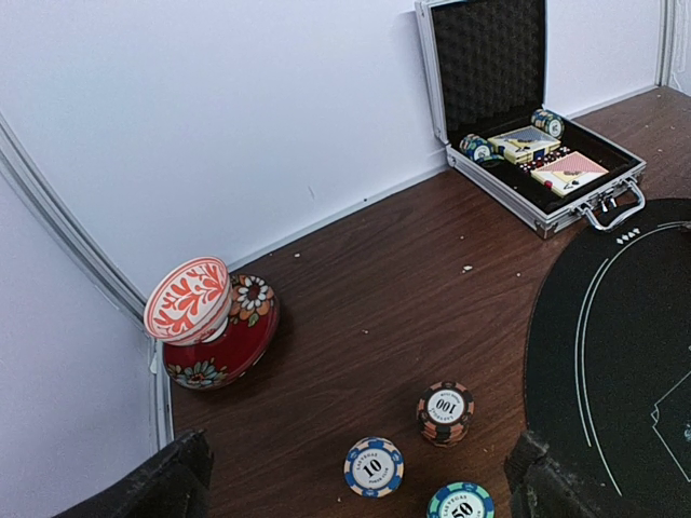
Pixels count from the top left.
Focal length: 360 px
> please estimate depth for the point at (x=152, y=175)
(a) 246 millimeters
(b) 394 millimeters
b
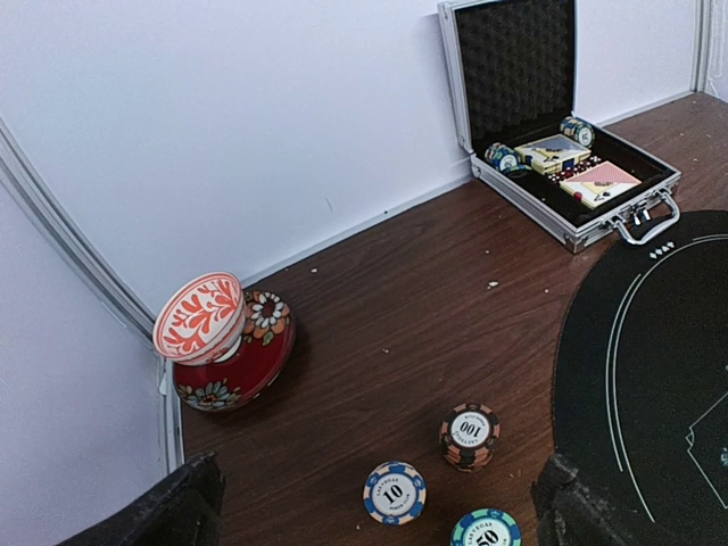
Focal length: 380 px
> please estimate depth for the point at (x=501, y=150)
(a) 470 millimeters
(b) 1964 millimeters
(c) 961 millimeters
a
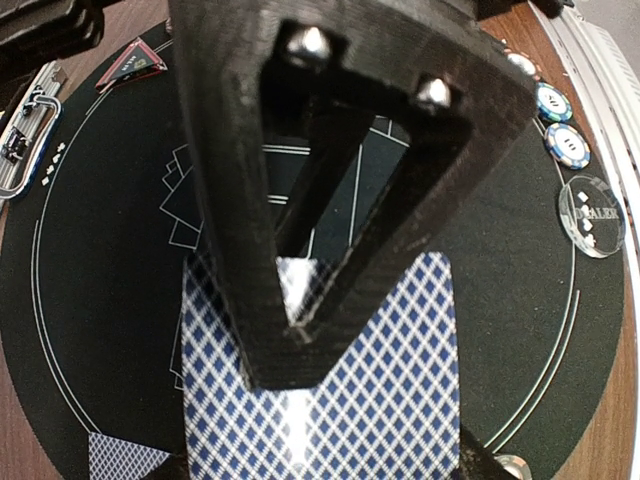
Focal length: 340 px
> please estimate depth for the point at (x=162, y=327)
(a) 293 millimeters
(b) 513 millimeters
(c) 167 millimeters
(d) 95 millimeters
c
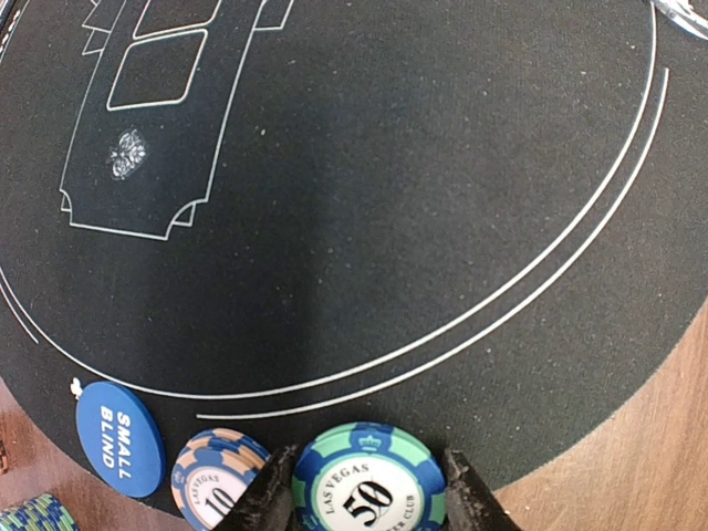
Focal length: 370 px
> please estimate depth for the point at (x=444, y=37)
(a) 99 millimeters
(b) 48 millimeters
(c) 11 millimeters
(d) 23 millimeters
a
